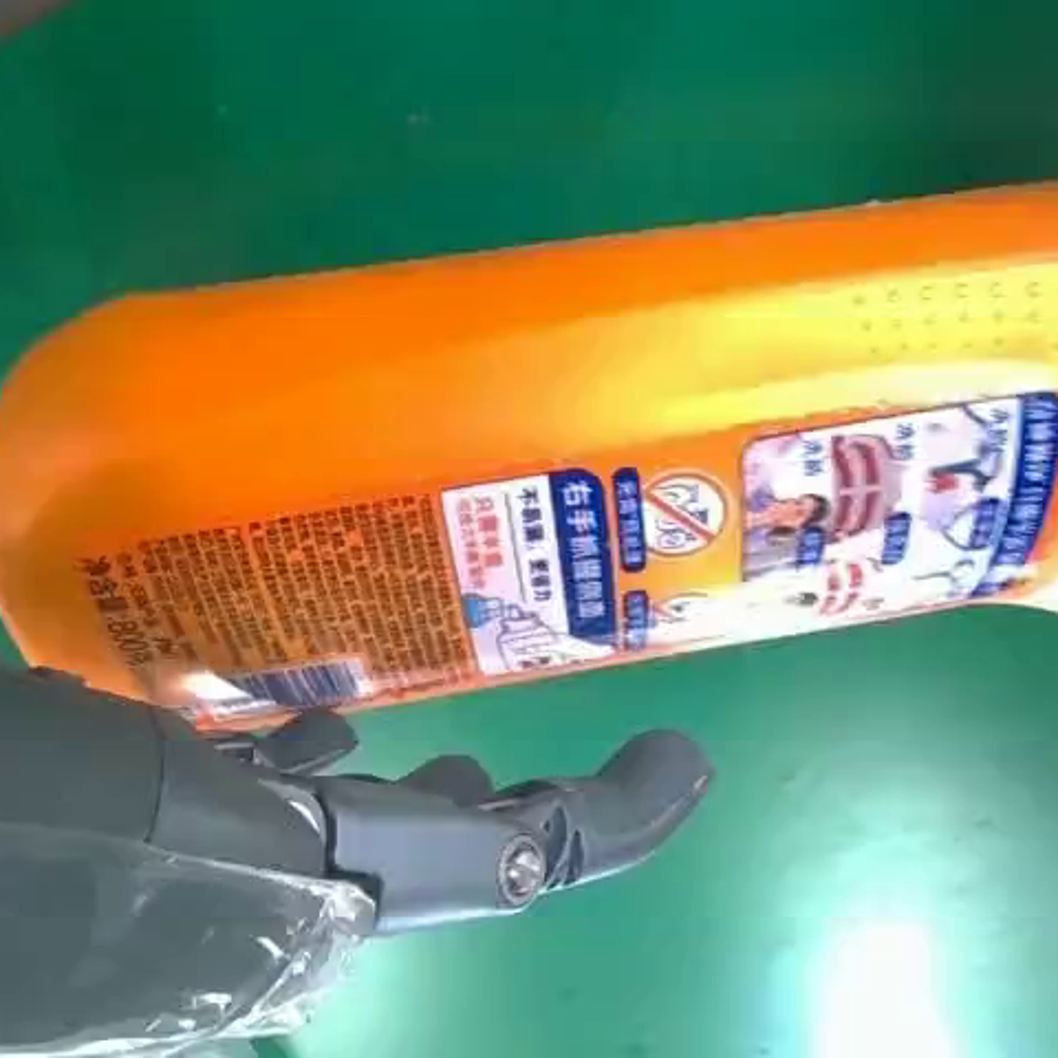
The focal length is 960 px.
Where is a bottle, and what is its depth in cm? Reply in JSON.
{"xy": [373, 486], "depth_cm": 15.0}
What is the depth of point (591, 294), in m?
0.152
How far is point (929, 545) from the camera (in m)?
0.162
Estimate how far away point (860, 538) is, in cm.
15.9
